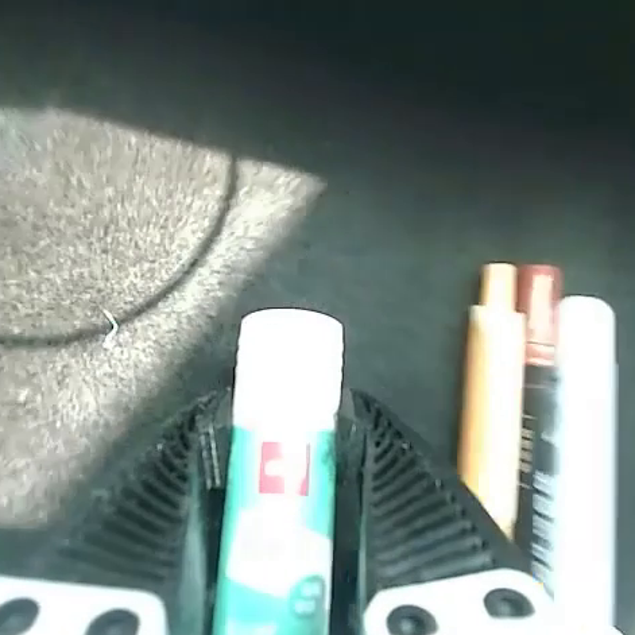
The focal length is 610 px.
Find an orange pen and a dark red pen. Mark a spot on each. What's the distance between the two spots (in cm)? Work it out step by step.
Orange pen: pixel (494, 391), depth ≈ 15.8 cm
Dark red pen: pixel (538, 351), depth ≈ 16.5 cm
Offset across the image ≈ 1.7 cm
Depth offset = 16.5 − 15.8 = 0.7 cm
Straight-line distance = √(offset across the image² + depth offset²) = √(1.7² + 0.7²) = 1.8 cm
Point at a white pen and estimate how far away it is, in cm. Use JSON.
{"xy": [585, 446], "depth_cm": 15.7}
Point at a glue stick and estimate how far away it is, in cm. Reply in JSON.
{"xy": [281, 472], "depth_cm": 11.4}
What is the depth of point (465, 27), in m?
0.189
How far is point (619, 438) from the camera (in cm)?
17.4
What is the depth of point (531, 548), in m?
0.155
